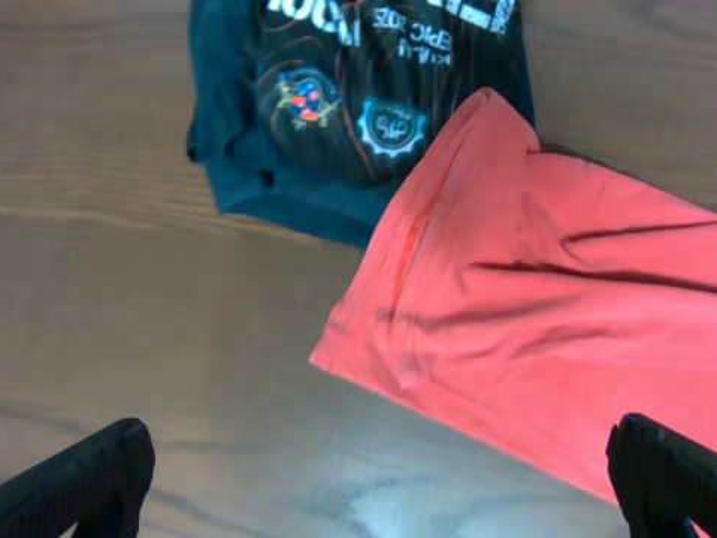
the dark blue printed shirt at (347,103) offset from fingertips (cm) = left 2.5 / up 2.5 / forward 29.6
